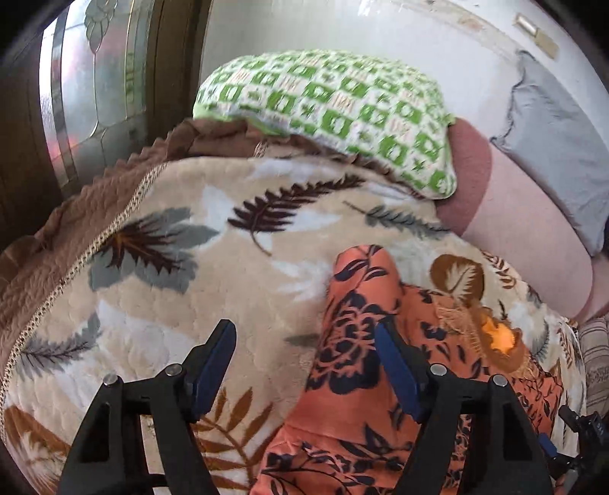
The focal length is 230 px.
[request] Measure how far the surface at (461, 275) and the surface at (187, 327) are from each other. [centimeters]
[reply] 37.9 cm.
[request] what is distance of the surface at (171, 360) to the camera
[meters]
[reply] 0.151 m.
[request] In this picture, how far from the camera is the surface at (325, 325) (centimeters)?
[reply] 19.2 cm.
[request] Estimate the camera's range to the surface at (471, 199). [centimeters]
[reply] 38.4 cm.
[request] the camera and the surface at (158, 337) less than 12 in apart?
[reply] Yes.
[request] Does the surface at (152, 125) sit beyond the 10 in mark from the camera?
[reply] Yes.
